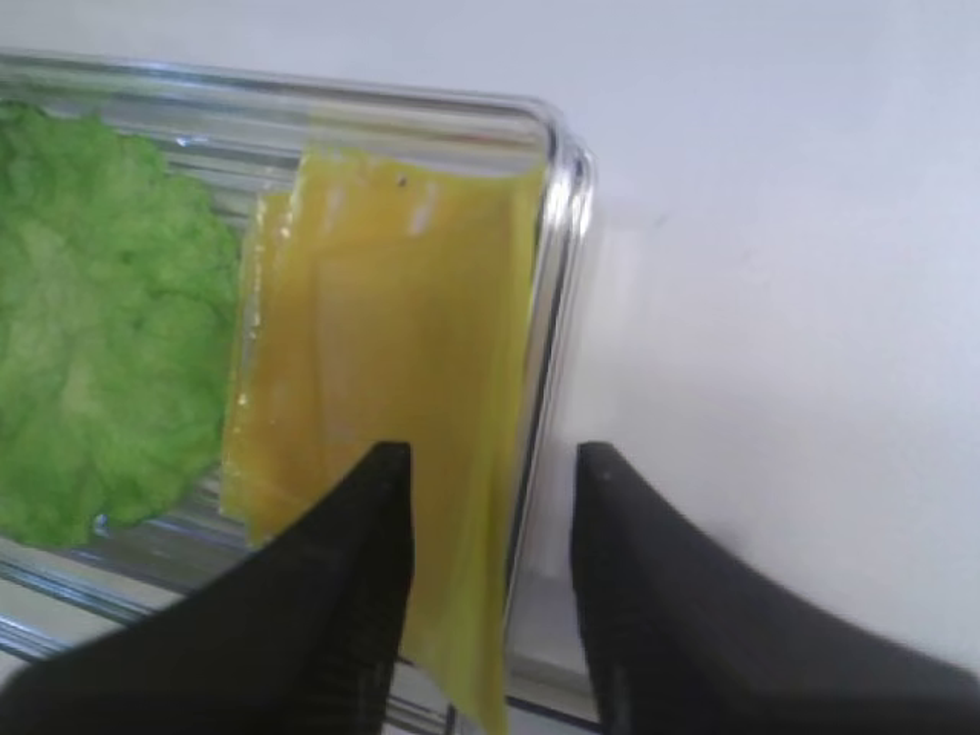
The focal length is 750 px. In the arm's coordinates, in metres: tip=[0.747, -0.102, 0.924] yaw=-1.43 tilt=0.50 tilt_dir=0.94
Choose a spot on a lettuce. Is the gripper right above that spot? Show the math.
Lettuce: pixel (120, 259)
Where the gripper would land: (600, 429)
Error right in the picture ≈ -0.124 m
Error up in the picture ≈ 0.045 m
Picture right, in the arm's axes = (cos(yaw), sin(yaw)) = (cos(-1.43), sin(-1.43)) = (0.140, -0.990)
Picture up, in the arm's axes = (-sin(yaw), cos(yaw)) = (0.990, 0.140)
Move = error right × picture right + error up × picture up = -0.124 × (0.140, -0.990) + 0.045 × (0.990, 0.140) = (0.027, 0.129) m
New position = tip + move = (0.747, -0.102) + (0.027, 0.129) = (0.774, 0.027) m
Length of the move = √(0.027² + 0.129²) = 0.132 m
Lined up (within 0.02 m)? 0.132 ≥ 0.02, so no
